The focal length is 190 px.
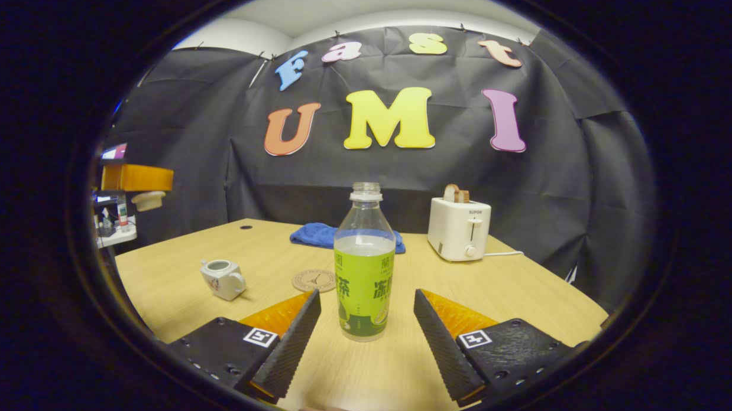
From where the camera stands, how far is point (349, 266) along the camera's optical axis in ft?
0.527

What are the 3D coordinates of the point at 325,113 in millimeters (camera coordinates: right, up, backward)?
(-192, 491, -779)

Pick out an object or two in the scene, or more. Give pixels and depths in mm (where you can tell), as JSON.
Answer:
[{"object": "teapot lid", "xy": [148, 199]}, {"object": "small white teapot", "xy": [223, 279], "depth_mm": 213}, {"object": "wooden tabletop", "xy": [524, 288]}]

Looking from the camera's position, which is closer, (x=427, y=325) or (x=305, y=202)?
(x=427, y=325)

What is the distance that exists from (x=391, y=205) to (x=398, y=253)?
0.248m

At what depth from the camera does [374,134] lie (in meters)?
0.697

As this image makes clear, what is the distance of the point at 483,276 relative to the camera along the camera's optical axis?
328 mm

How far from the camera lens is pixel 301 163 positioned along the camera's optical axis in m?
0.821

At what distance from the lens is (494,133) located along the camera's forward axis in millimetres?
505

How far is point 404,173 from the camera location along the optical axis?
66.4 cm

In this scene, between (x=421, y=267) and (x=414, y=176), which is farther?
(x=414, y=176)

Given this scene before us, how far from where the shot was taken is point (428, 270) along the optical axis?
1.267 ft

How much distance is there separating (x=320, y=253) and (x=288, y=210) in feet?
1.531

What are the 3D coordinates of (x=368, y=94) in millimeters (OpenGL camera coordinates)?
(5, 548, -696)

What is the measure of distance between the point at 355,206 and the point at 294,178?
0.749 metres

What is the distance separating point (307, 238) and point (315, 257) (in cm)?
10.6

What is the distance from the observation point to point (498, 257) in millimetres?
418

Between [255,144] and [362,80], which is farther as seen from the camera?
[255,144]
